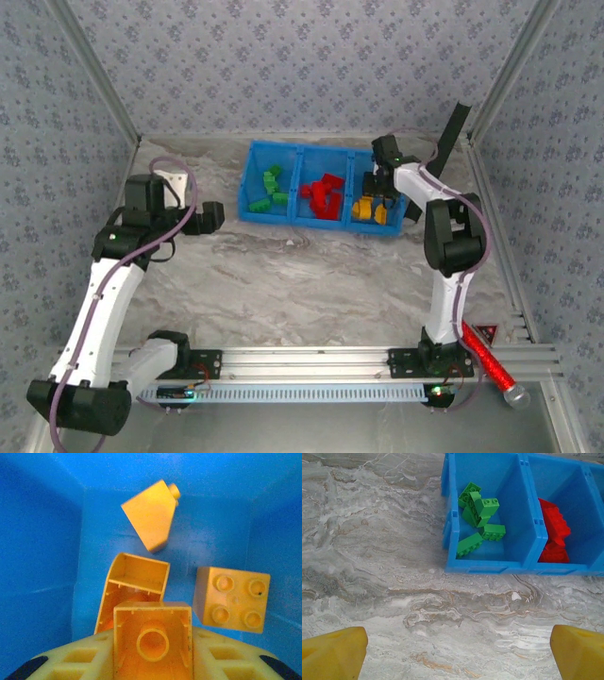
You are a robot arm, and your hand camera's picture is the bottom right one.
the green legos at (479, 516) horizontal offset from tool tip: 0.041 metres right
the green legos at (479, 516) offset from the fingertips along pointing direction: 0.293 metres
